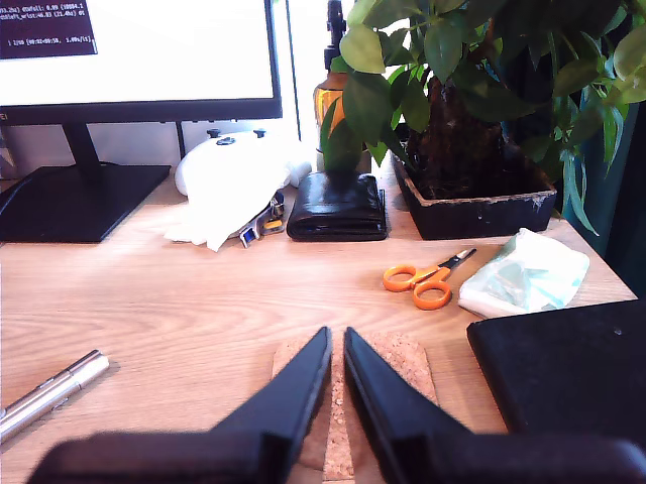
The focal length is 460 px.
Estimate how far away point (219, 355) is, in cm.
31.1
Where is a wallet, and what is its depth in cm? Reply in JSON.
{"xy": [338, 207], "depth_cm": 43.3}
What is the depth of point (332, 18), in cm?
45.3
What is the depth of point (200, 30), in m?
0.375
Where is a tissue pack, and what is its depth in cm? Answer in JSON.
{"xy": [525, 275], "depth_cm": 32.7}
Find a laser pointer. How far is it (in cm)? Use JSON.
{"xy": [50, 394], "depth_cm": 27.5}
